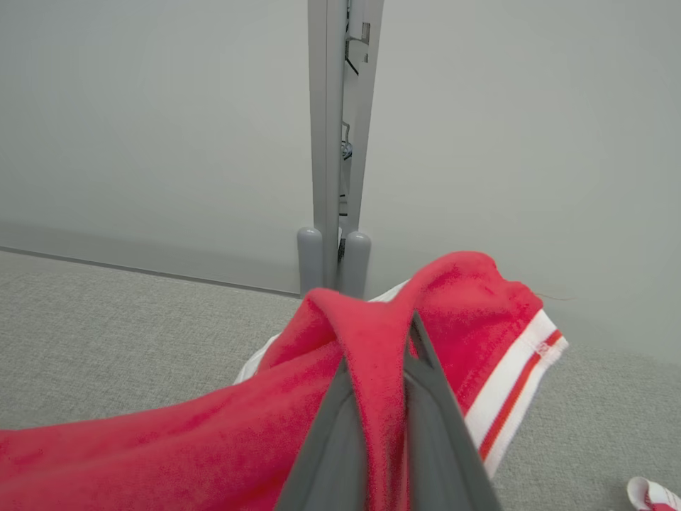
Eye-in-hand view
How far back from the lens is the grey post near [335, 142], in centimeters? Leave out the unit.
43.7
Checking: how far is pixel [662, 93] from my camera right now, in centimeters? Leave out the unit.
30.7
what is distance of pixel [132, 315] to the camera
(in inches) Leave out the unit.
10.8
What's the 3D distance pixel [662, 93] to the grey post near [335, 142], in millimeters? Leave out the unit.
353
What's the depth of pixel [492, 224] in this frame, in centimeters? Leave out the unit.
46.5
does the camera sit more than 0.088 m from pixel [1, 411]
yes
